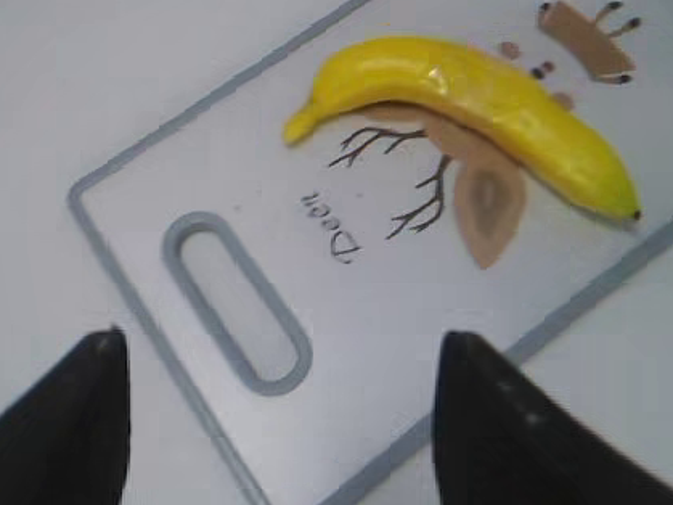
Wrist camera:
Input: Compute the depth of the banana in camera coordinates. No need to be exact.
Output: 0.42 metres
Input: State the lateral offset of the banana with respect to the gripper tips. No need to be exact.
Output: 0.09 metres right
